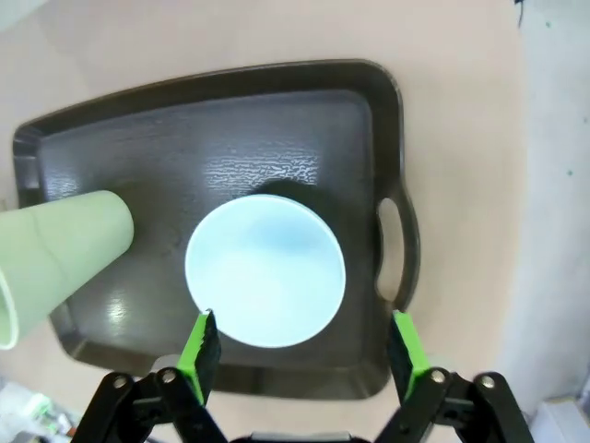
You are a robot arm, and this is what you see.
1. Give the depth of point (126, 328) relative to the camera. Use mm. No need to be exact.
328mm
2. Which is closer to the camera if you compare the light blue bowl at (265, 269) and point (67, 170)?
the light blue bowl at (265, 269)
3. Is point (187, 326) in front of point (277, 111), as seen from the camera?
no
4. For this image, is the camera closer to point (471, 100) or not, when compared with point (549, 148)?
yes
